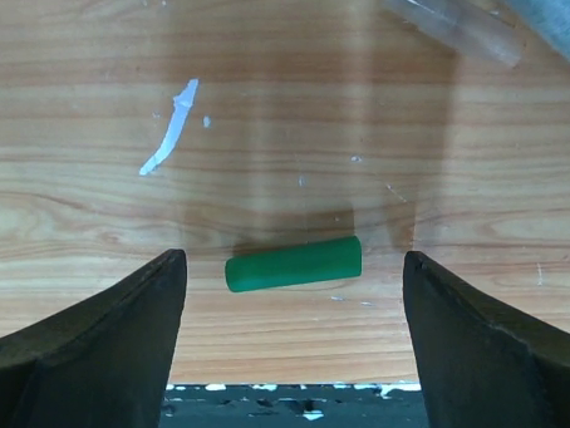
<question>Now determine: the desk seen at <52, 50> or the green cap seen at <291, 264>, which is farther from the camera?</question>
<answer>The green cap.</answer>
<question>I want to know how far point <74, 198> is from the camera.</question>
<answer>14.7 cm.</answer>
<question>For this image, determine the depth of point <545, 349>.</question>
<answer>7.6 cm.</answer>
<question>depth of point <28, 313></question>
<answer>17.7 cm.</answer>
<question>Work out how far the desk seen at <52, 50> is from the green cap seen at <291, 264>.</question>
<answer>8.7 cm.</answer>
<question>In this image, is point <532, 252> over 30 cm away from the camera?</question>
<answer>No.</answer>
